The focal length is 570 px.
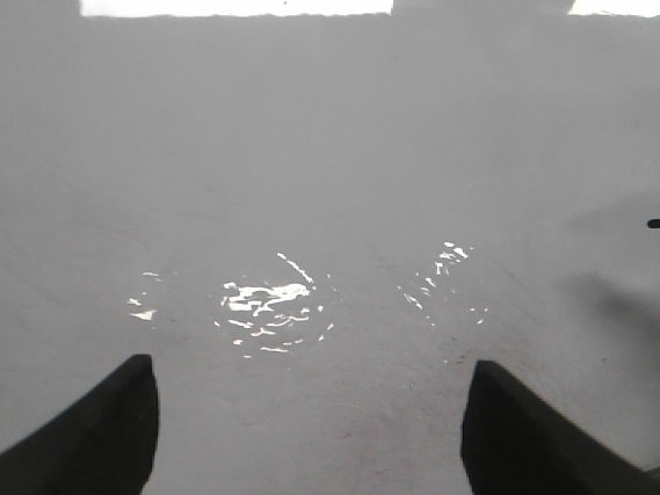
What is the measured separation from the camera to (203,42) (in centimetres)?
25.3

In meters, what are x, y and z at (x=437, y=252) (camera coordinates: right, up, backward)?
(0.055, -0.002, -0.294)

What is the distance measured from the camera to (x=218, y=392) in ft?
0.821

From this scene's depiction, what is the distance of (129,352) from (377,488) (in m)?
0.135

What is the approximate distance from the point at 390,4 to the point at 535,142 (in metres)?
0.109

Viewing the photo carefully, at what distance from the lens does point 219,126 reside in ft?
0.832

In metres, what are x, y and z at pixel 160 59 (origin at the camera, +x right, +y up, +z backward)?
(-0.073, 0.081, -0.245)

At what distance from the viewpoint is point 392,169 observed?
0.286 m

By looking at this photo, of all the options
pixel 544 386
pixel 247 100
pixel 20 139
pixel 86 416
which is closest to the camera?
pixel 86 416

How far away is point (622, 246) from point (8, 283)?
31.7 centimetres

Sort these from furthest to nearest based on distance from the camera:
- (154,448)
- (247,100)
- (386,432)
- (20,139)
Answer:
1. (386,432)
2. (247,100)
3. (20,139)
4. (154,448)

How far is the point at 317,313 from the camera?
0.268 metres

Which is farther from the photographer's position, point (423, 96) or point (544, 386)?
point (544, 386)

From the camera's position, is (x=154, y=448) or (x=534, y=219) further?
(x=534, y=219)

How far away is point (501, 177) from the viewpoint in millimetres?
310

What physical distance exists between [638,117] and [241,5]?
24.2 cm

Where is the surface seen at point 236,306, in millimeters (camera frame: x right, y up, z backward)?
(-42, -26, -253)

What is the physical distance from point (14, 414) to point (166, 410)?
5.7 cm

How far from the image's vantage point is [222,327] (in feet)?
0.824

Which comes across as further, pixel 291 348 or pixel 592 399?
pixel 592 399

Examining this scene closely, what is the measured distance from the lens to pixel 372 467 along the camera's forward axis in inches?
10.99

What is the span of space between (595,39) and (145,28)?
252 mm

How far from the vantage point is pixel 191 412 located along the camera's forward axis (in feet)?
0.806
